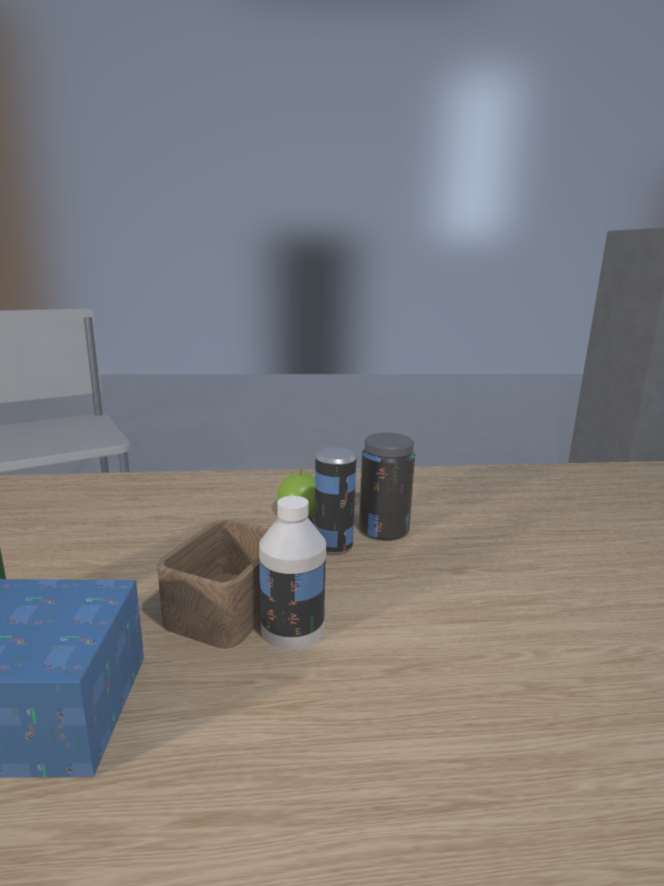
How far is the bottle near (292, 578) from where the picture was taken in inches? 21.1
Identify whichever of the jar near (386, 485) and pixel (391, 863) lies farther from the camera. jar near (386, 485)
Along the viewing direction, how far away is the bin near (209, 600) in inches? 21.5
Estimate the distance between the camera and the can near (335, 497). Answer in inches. 28.0
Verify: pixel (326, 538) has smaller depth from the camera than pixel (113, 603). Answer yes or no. No.
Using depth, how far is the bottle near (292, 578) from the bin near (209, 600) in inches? 3.4
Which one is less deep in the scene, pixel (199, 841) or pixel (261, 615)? pixel (199, 841)
